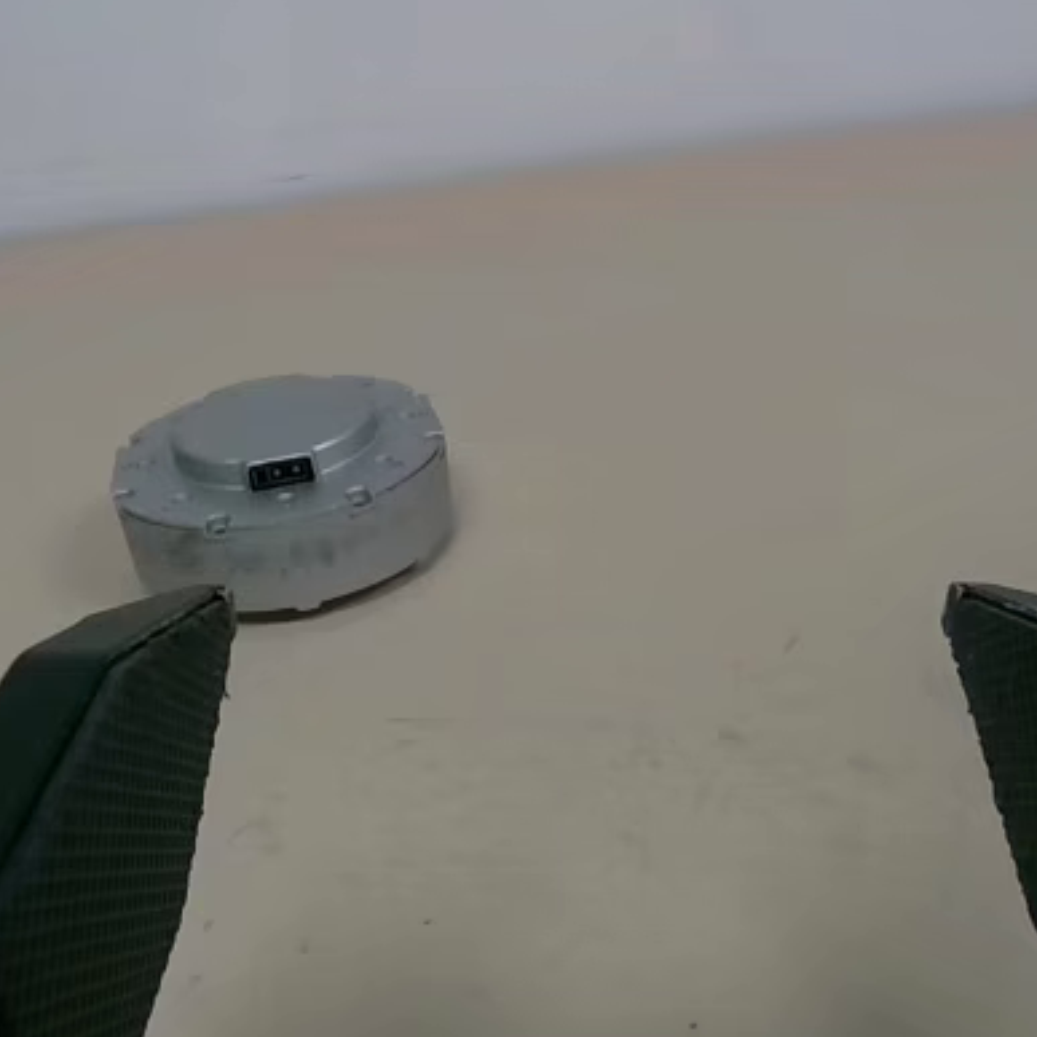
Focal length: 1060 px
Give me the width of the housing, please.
7.8cm
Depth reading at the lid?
25.4cm
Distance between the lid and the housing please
3.0cm
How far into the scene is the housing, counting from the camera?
23.6cm
